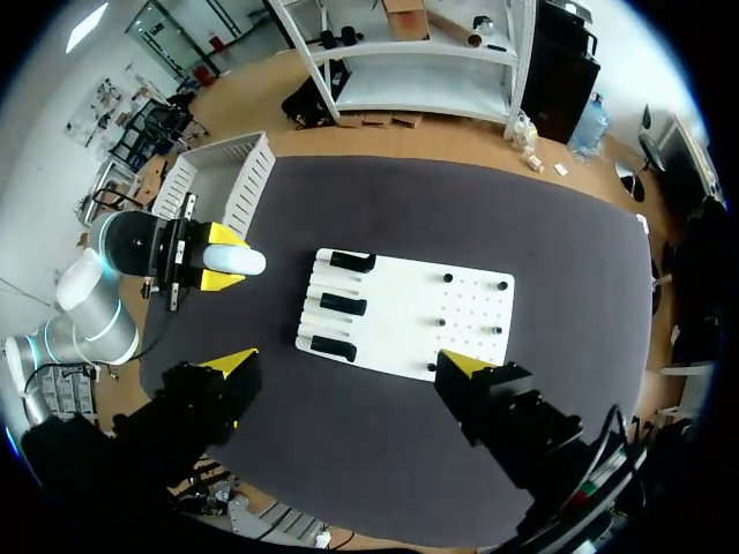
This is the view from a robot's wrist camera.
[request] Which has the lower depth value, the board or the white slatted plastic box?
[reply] board
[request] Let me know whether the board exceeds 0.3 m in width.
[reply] No.
